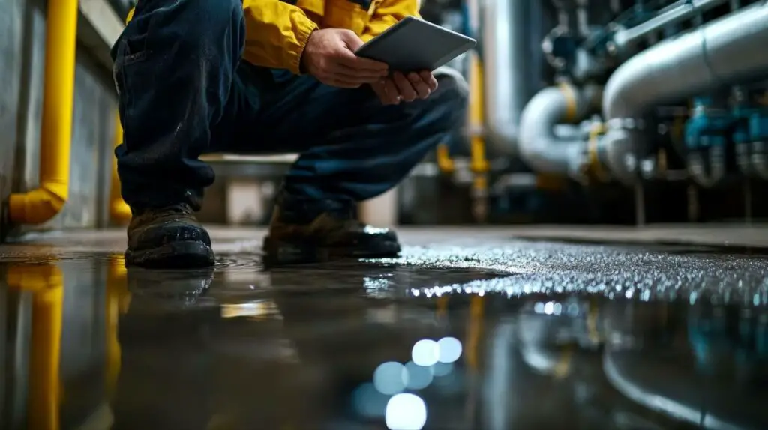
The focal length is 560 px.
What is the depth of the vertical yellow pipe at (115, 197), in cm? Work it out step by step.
Endpoints: (118, 113), (117, 225)
Physical span ~ 39.5 cm
Apparent span = sqrt((118 - 117)**2 + (225 - 113)**2) = 112 px
Distance from the camera = focal length * physical span / apparent span = 560 * 39.5 / 112 = 197.5 cm
